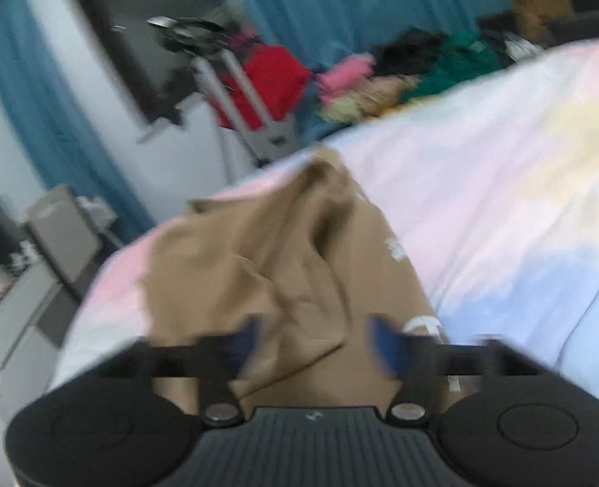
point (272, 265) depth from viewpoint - 19.6 cm
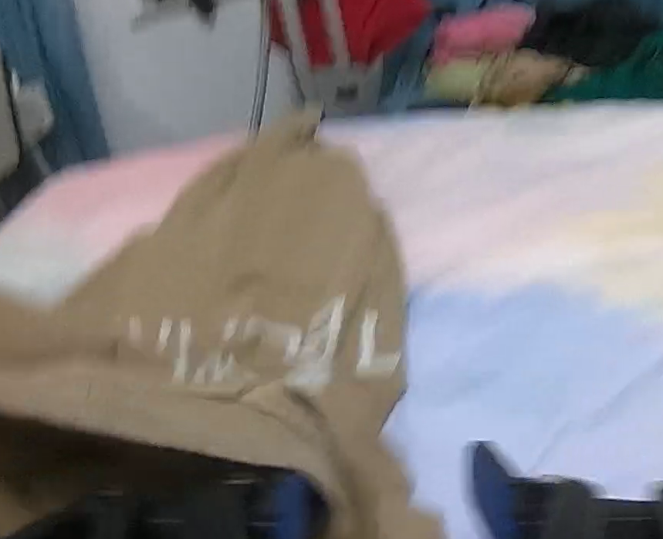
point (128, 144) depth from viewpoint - 187.8 cm
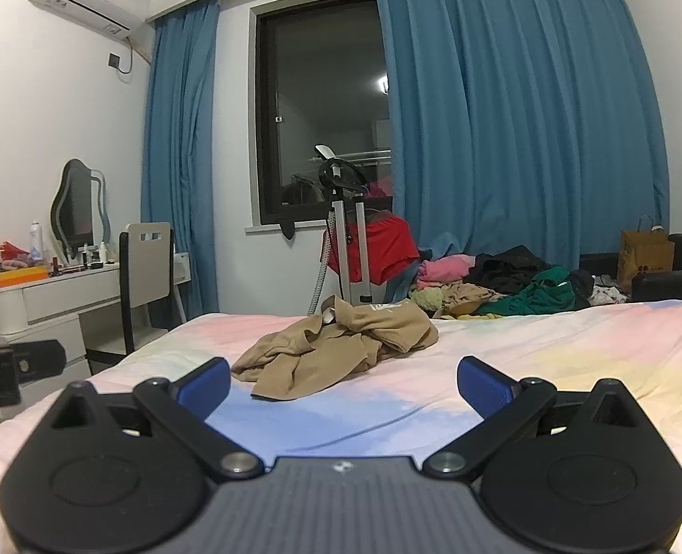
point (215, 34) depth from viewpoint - 178.7 cm
